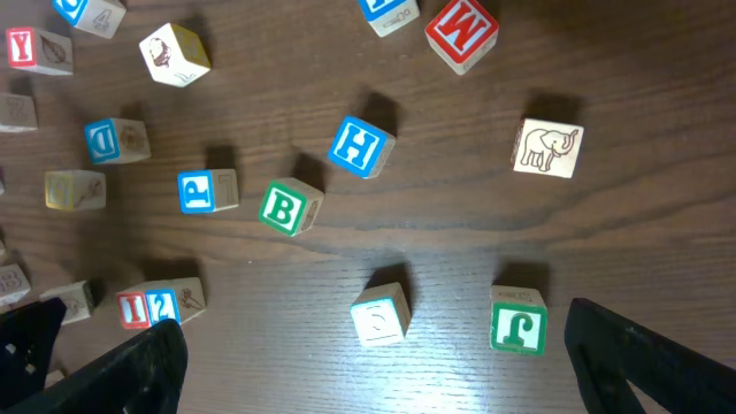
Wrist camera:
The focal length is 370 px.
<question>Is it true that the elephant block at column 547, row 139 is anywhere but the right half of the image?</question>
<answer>no</answer>
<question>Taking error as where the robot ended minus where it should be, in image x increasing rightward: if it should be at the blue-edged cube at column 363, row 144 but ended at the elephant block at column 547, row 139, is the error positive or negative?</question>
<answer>positive</answer>
